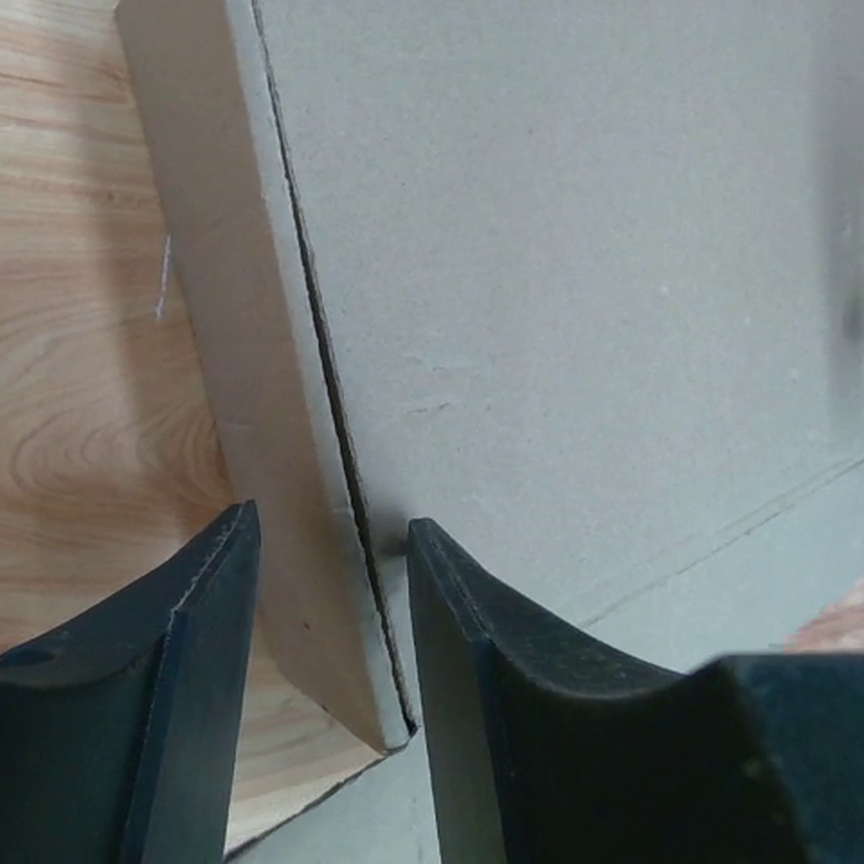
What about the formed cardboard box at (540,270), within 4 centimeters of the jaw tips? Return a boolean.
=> False
